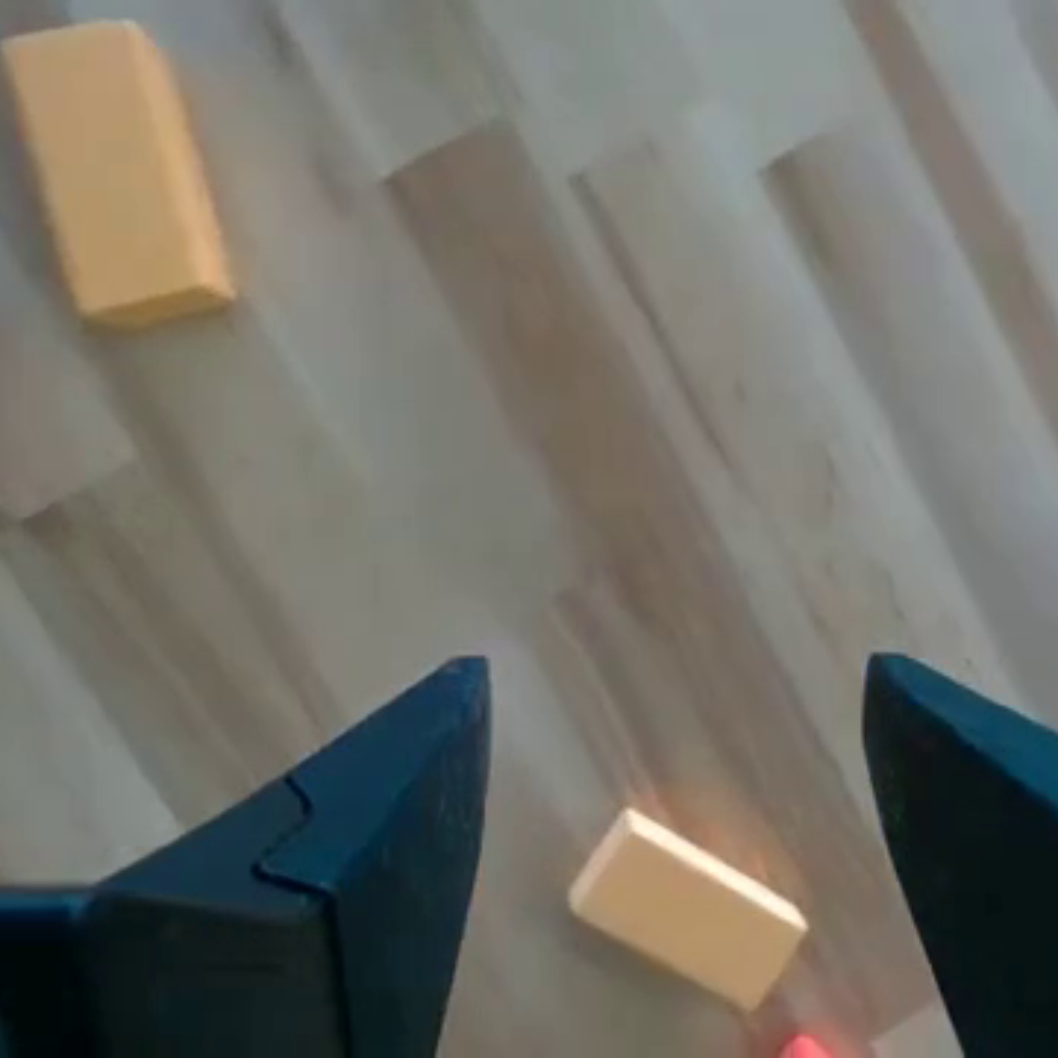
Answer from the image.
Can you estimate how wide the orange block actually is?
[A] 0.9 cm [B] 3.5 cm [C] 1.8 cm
B
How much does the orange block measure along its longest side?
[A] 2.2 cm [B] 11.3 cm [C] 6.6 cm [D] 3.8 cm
C
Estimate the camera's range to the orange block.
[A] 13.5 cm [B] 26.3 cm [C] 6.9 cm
B
